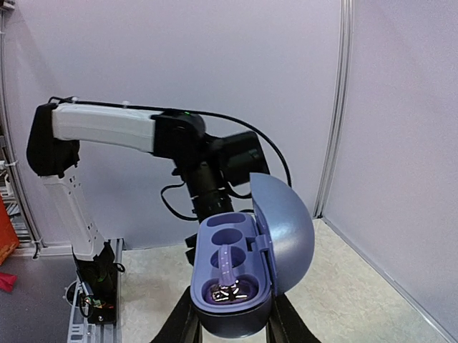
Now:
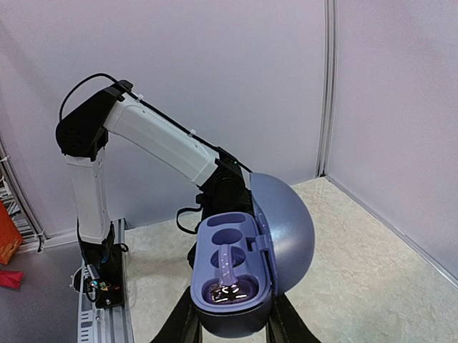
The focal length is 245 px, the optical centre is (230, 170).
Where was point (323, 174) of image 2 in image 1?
[320, 216]
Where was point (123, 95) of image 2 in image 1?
moved
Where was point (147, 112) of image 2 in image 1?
moved
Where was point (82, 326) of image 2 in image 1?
[72, 338]
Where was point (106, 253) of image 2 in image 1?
[102, 271]
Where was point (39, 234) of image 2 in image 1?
[36, 241]
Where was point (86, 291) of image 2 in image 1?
[79, 305]
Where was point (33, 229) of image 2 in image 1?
[31, 234]
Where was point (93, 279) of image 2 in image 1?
[87, 295]
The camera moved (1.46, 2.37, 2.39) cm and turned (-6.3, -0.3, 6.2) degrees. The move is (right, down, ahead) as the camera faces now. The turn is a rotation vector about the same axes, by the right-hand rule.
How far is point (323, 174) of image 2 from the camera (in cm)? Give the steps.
In image 1: (320, 216)
Lens distortion: too large to triangulate
Depth by eye ≈ 90.8 cm
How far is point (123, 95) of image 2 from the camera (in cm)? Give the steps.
In image 1: it moved, so can't triangulate
Depth by eye ≈ 31.4 cm
